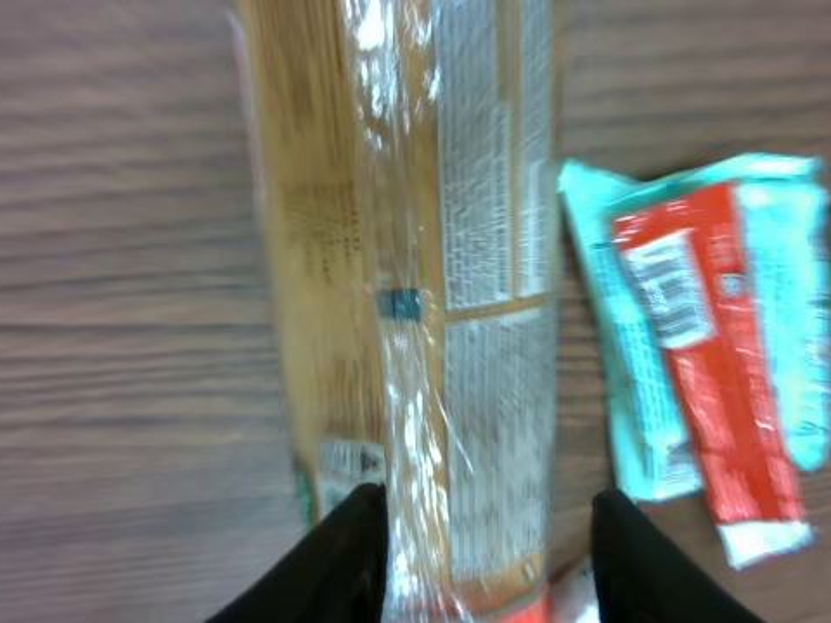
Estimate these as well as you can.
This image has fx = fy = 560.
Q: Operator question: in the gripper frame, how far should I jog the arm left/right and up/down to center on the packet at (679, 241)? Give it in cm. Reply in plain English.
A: Move 4.9 centimetres right and 2.5 centimetres up.
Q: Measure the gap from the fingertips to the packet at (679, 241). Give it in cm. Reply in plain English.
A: The packet at (679, 241) is 9.1 centimetres away.
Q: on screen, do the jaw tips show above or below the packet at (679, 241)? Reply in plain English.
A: The jaw tips appear below the packet at (679, 241) in the picture.
